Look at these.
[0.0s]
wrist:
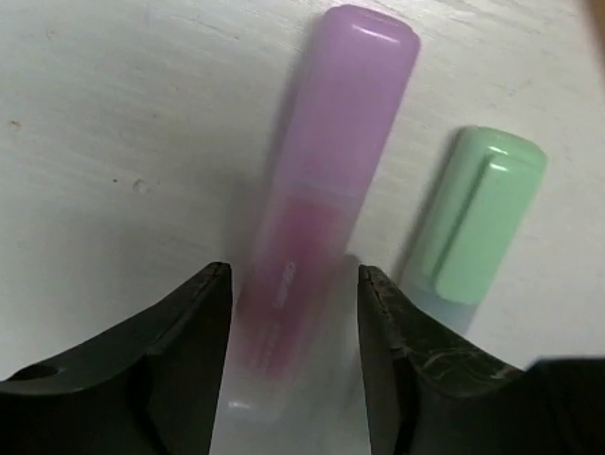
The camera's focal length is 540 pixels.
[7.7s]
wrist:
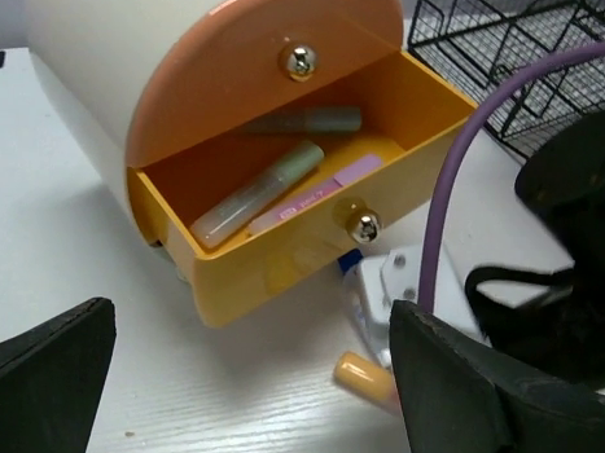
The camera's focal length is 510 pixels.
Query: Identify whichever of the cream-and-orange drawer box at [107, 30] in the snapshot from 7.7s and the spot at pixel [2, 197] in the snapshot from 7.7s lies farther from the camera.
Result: the spot at pixel [2, 197] in the snapshot from 7.7s
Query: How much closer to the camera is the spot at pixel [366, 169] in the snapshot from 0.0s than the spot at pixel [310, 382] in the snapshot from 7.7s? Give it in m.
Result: 0.270 m
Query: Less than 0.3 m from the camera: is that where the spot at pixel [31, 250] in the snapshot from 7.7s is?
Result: no
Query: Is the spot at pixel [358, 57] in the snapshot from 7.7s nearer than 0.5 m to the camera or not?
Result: yes
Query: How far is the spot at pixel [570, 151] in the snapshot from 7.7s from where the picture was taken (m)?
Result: about 0.222 m
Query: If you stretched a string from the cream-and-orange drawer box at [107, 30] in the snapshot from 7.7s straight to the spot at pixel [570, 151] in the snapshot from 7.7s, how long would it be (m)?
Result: about 0.244 m
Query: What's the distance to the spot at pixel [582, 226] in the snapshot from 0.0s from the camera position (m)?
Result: about 0.155 m
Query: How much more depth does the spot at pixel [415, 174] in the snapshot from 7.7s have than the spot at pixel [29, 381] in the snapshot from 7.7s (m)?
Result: about 0.249 m
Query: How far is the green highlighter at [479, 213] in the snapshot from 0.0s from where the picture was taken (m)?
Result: about 0.136 m
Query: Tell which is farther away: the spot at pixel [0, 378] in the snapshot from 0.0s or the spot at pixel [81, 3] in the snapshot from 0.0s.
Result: the spot at pixel [0, 378] in the snapshot from 0.0s
